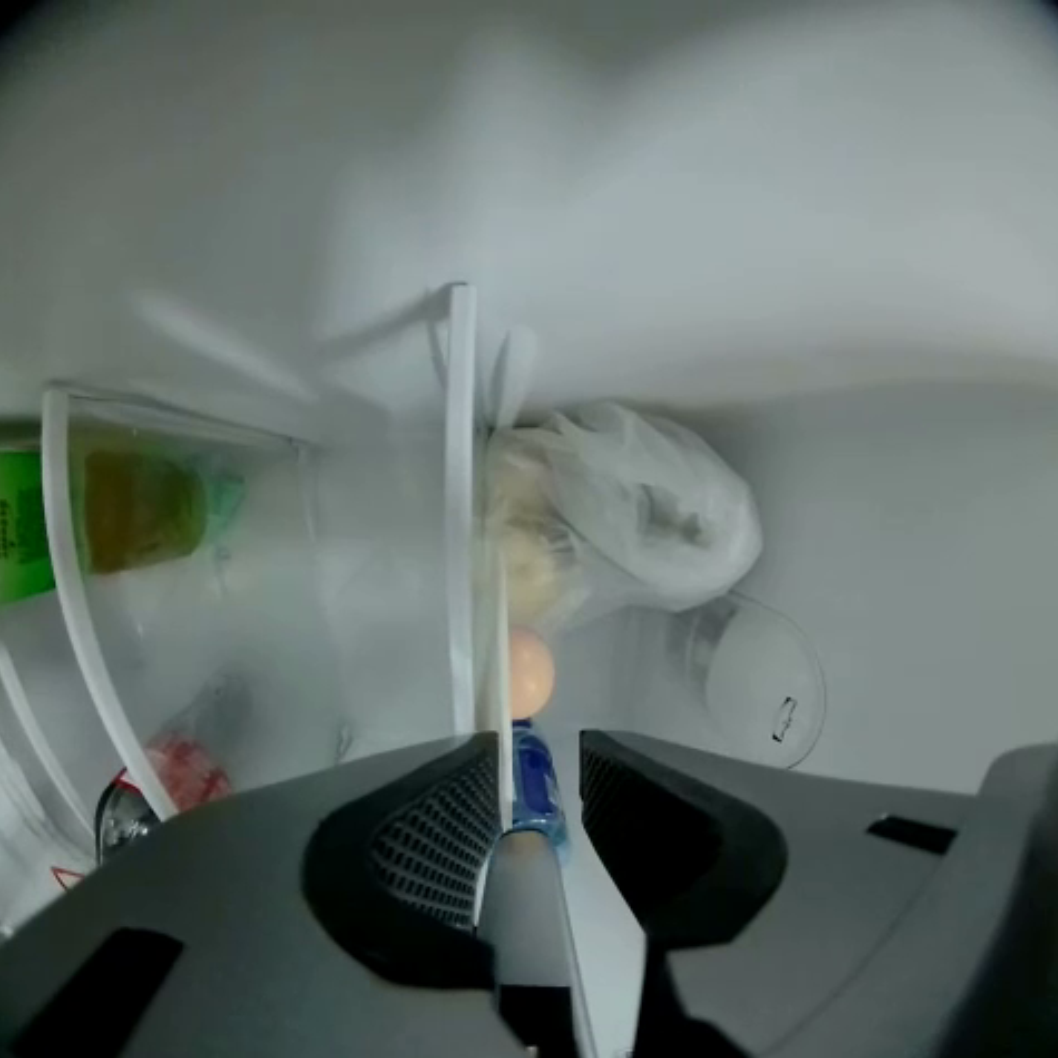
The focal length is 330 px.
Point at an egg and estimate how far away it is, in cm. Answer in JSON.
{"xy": [533, 667], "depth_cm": 19.4}
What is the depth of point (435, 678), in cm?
40.8
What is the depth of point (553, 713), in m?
0.43
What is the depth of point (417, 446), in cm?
33.5
